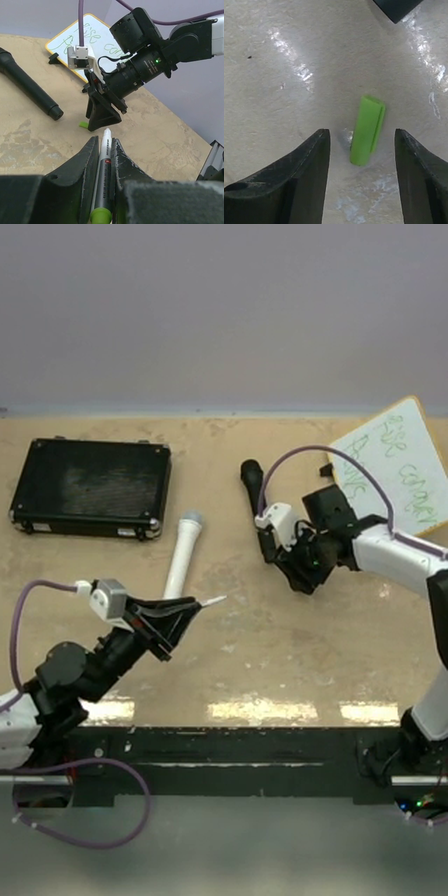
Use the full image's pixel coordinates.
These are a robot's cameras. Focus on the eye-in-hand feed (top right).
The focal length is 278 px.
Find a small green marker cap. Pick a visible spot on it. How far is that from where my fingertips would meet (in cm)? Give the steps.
Where the fingertips would meet: at (361, 134), depth: about 14.9 cm
Small green marker cap: at (367, 129), depth: about 15.6 cm
Forward = object depth - fingertip depth = 15.6 - 14.9 = 0.7 cm
Right of the fingertips: about 0.4 cm
Down from the fingertips: about -0.2 cm
Straight-line distance = sqrt(forward^2 + right^2 + down^2) = sqrt(0.7^2 + 0.4^2 + (-0.2)^2) = 0.8 cm
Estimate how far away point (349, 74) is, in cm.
15.3
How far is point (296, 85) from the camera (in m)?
0.155
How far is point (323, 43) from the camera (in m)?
0.147
